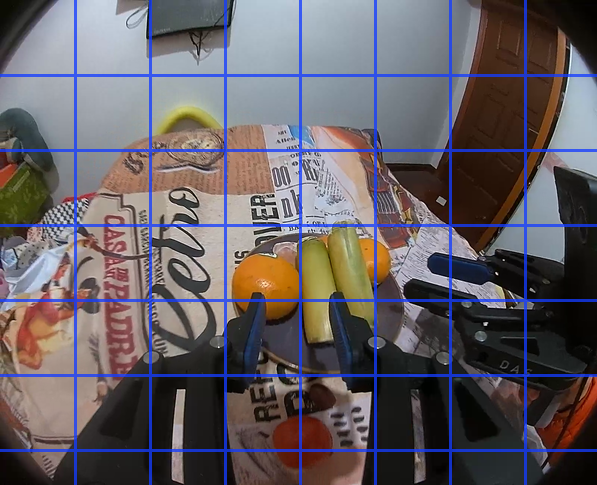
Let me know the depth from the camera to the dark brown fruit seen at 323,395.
That's 6.7 inches.
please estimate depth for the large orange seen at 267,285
Roughly 7.8 inches.
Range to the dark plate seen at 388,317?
Depth: 9.2 inches.
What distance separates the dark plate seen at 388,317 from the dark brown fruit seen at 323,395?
About 4.5 inches apart.
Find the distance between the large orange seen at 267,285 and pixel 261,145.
Straight line: 14.8 inches.
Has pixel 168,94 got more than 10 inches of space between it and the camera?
yes
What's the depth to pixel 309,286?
Depth: 8.6 inches.
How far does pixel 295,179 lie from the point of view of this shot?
Its depth is about 16.0 inches.
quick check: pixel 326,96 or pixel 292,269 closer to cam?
Going with pixel 292,269.
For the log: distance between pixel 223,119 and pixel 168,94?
About 13.4 inches apart.
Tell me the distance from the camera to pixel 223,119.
41.6 inches from the camera.
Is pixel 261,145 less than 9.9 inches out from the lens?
no
